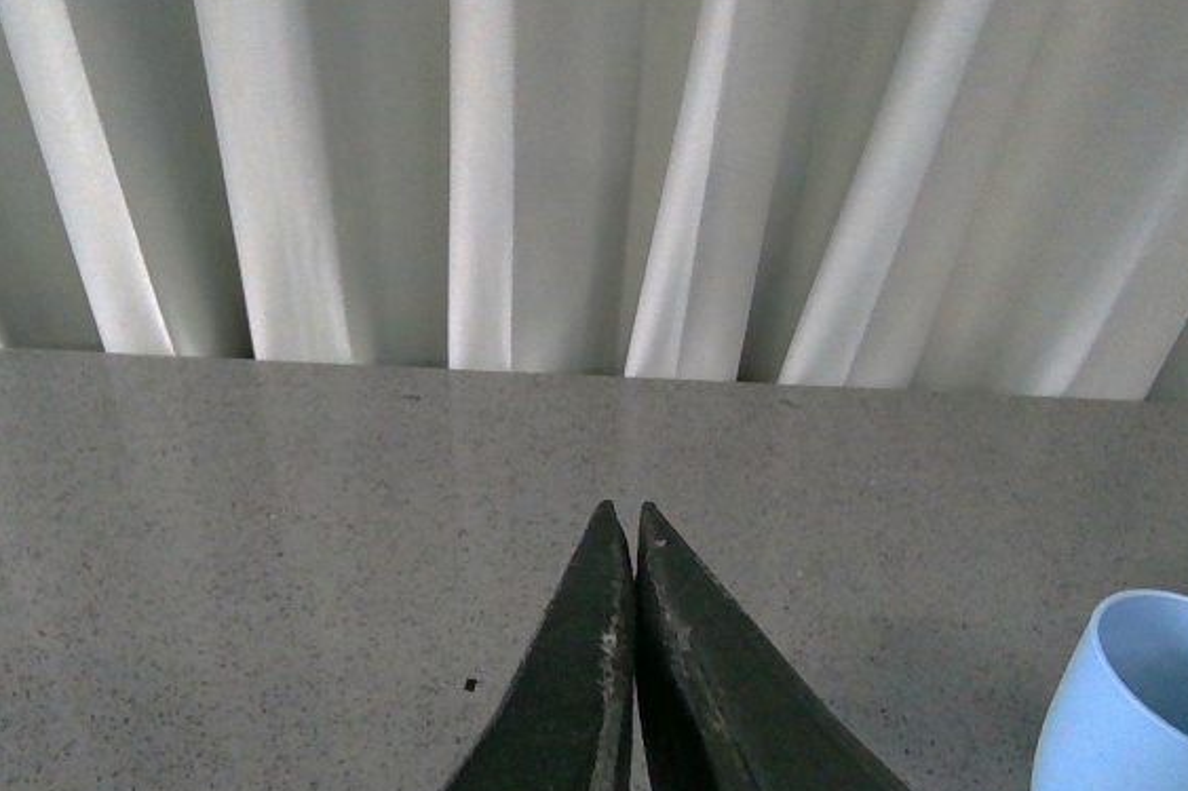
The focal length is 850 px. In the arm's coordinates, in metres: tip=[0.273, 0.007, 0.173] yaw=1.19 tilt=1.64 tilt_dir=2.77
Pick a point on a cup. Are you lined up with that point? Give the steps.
Cup: at (1123, 745)
Where the gripper would land, going straight down: below the picture
Gap right in the picture: about 0.207 m
Gap up in the picture: about 0.124 m
Picture right, in the arm's axes = (cos(yaw), sin(yaw)) = (cos(1.19), sin(1.19)) = (0.372, 0.928)
Picture up, in the arm's axes = (-sin(yaw), cos(yaw)) = (-0.928, 0.372)
Move = gap right * picture right + gap up * picture up = 0.207 * (0.372, 0.928) + 0.124 * (-0.928, 0.372) = (-0.038, 0.238) m
Target = tip + move = (0.273, 0.007) + (-0.038, 0.238) = (0.235, 0.245) m
Distance to move = sqrt((-0.038)^2 + 0.238^2) = 0.241 m
Lined up (within 0.02 m)? 0.241 >= 0.02, so no
